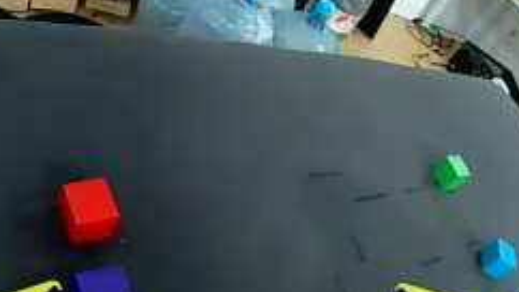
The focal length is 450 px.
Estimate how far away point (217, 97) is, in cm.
43.8
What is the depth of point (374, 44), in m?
2.374
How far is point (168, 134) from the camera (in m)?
0.381
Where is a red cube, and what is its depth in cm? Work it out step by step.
Pixel: (89, 211)
Opposite edges: (79, 183), (98, 240)
Apparent size = √((98 - 79)² + (240 - 183)²) = 60 px
Real size ≈ 3.9 cm
Distance = focal length · real size / apparent size = 450 · 3.9 / 60 = 29.2 cm
